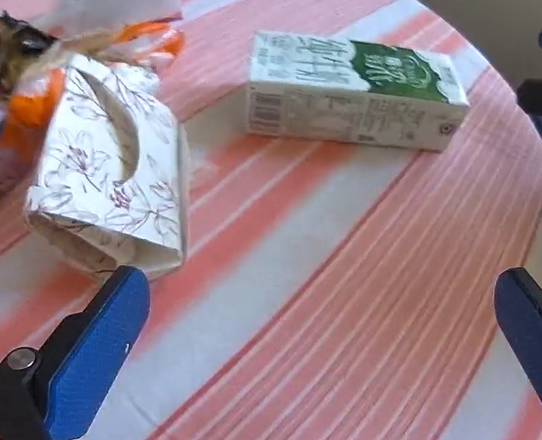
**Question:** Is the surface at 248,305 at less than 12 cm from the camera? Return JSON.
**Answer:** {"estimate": false}

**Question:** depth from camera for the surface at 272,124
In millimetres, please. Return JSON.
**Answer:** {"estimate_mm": 209}

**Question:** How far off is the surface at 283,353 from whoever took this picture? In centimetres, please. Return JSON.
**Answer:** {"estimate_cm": 15.5}

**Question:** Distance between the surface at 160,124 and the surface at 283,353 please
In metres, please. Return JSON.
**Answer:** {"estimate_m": 0.108}

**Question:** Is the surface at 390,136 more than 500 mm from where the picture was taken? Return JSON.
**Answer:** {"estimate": false}

